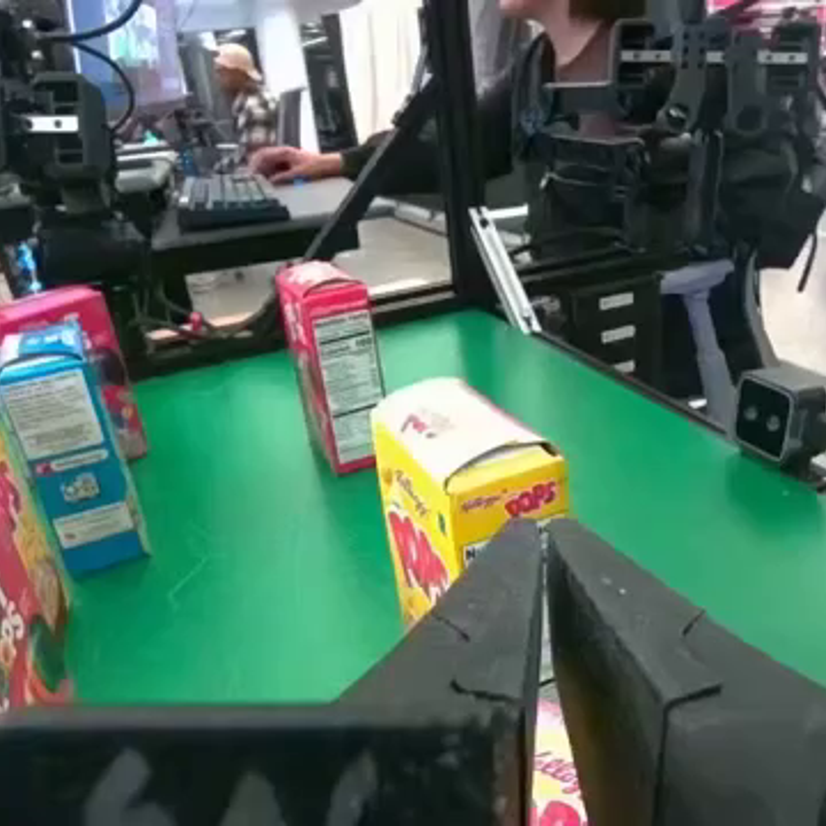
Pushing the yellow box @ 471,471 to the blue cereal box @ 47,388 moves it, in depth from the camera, farther
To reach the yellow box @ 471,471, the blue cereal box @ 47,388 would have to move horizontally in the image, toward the right.
